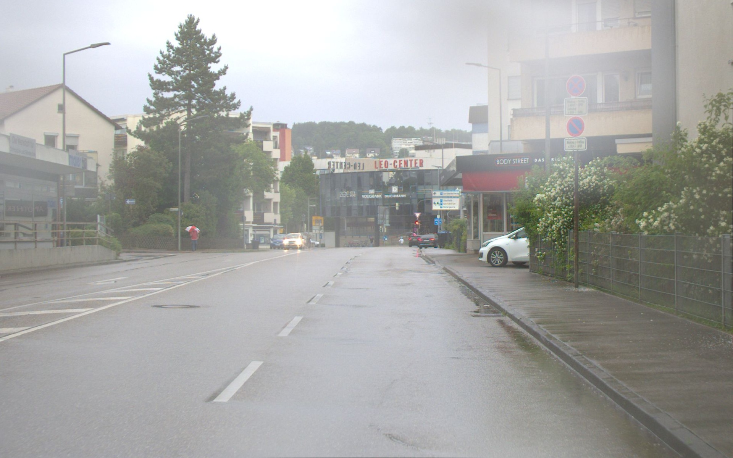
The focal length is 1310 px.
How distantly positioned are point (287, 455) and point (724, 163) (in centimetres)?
1005

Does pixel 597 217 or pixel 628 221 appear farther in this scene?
pixel 597 217

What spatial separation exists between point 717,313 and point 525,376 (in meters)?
5.75

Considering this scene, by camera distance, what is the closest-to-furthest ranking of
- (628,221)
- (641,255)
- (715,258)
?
(715,258) → (641,255) → (628,221)

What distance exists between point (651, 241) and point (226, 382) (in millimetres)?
10504

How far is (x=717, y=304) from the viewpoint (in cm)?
1600

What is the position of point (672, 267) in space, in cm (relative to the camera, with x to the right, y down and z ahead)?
(441, 61, 1870)

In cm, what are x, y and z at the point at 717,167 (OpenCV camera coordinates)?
(447, -71, 1652)

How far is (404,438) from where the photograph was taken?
8.82 meters

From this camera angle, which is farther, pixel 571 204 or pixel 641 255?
pixel 571 204

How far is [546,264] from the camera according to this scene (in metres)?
34.1

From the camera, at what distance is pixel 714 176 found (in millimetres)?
16631

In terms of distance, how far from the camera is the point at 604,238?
25036mm

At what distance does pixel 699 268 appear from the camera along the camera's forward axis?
17162 millimetres

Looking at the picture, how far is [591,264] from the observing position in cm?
2631

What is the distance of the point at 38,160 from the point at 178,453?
130 ft

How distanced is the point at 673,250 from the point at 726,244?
12.3 feet

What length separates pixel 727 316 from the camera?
15.6m

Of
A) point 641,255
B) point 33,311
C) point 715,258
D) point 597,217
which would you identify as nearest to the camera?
point 715,258

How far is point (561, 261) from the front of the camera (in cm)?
3114

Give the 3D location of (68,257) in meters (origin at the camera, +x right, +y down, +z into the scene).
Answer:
(-10.42, 1.18, 46.13)

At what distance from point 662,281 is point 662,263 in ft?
0.86

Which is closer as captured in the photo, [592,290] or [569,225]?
[592,290]
